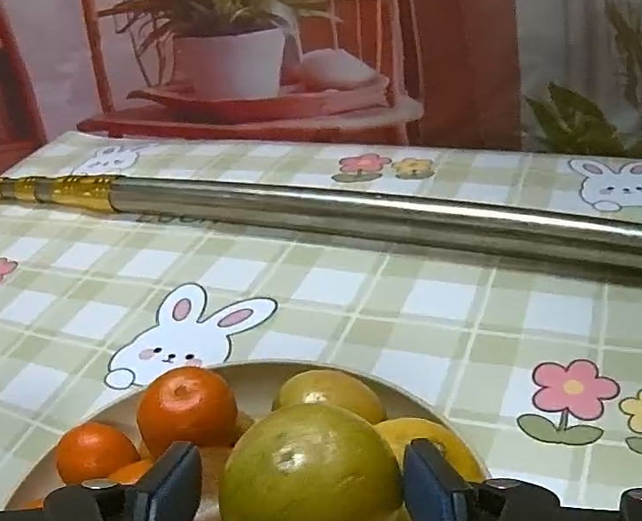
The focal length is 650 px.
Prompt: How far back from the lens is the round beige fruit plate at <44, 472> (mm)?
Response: ~258 mm.

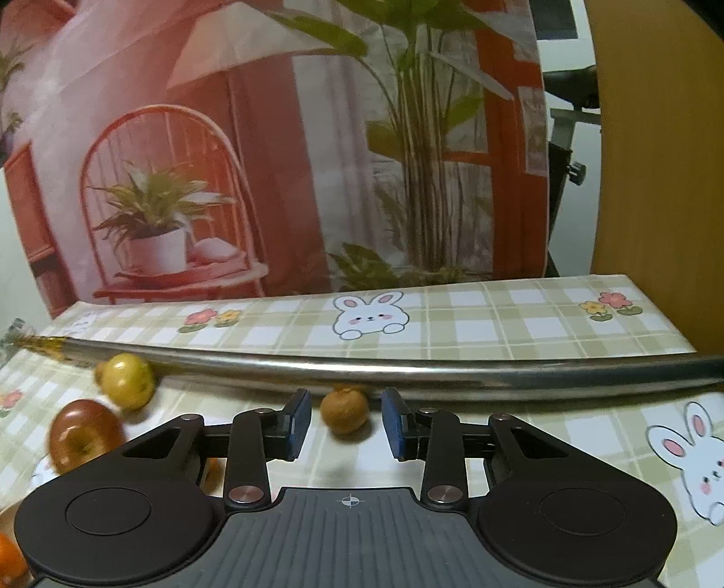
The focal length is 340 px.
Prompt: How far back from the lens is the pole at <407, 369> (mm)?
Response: ~214 mm.

